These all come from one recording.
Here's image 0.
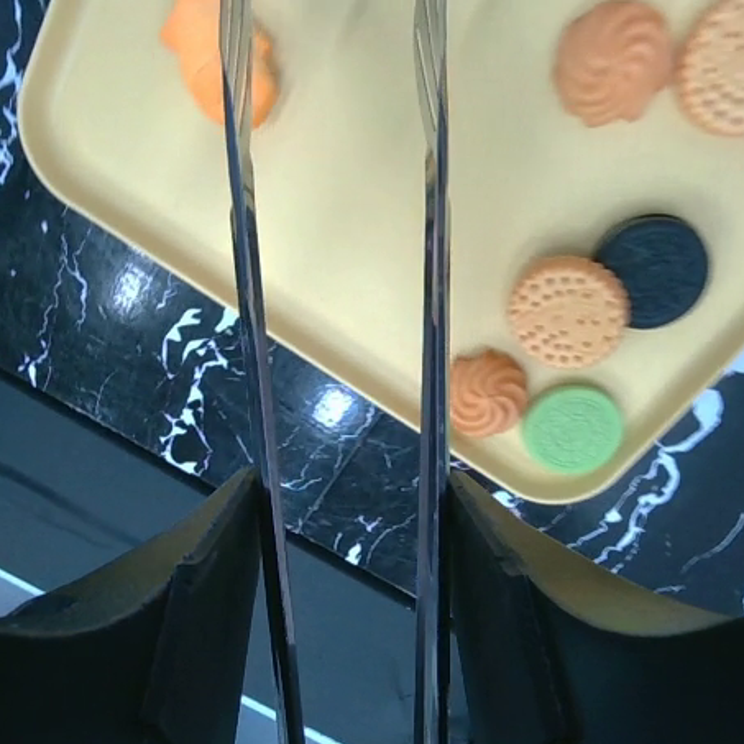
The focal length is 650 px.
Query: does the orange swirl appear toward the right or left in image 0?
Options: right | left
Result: right
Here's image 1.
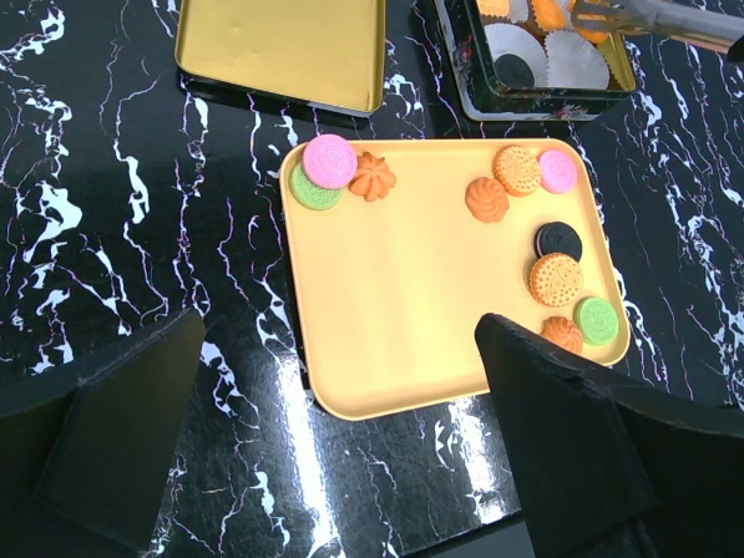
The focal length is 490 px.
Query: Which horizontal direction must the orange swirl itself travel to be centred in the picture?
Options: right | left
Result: left
